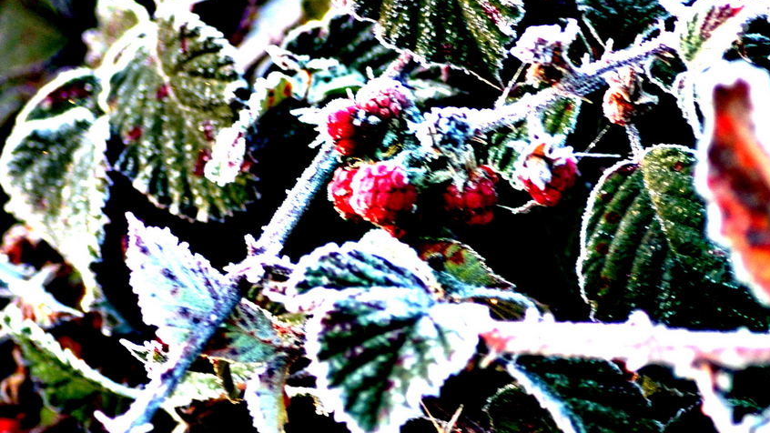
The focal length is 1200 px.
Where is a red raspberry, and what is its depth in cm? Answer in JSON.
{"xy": [382, 194], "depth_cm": 22.8}
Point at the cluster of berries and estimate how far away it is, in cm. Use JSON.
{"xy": [409, 181], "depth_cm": 23.3}
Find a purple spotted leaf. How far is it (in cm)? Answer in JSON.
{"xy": [176, 112], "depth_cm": 29.8}
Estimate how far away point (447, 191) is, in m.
0.240
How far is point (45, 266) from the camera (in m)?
0.341
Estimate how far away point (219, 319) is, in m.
0.230
